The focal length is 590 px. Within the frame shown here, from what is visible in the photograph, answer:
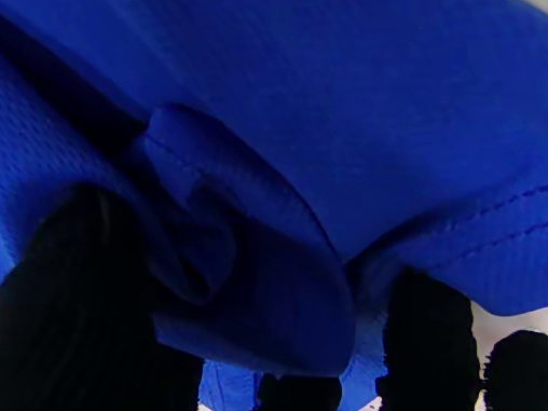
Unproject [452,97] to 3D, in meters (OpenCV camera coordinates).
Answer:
(0.026, -0.016, 0.095)

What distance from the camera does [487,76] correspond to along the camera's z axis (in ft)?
0.30

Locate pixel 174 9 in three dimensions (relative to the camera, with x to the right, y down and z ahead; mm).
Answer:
(-15, -30, 92)

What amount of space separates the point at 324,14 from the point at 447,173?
0.04m

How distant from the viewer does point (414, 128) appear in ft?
0.33

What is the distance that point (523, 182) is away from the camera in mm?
104

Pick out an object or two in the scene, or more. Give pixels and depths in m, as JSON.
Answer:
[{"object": "shirt", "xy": [255, 30], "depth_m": 0.093}]

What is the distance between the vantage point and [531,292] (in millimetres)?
120

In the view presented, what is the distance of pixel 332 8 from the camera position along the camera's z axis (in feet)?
0.29

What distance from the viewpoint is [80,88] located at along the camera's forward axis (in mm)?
112

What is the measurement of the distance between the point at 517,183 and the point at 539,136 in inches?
0.40

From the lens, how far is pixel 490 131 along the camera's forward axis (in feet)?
0.32

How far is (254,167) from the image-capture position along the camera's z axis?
11.1cm

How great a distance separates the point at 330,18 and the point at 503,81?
1.02 inches
